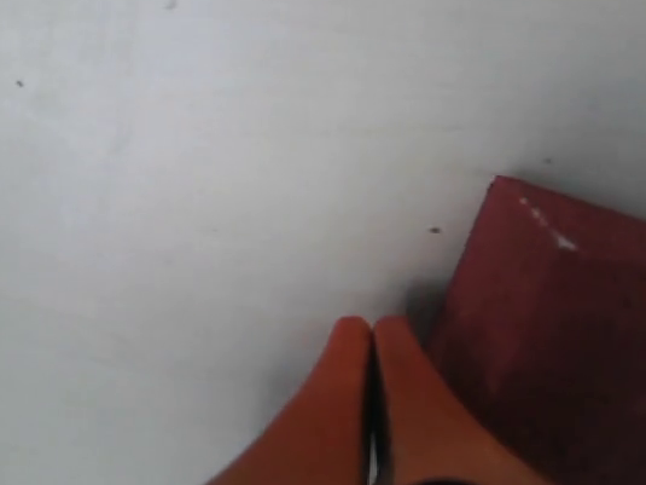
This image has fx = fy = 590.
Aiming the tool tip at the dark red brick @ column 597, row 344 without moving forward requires 3.6 centimetres right and 1.6 centimetres up.
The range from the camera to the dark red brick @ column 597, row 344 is 9.8 centimetres.
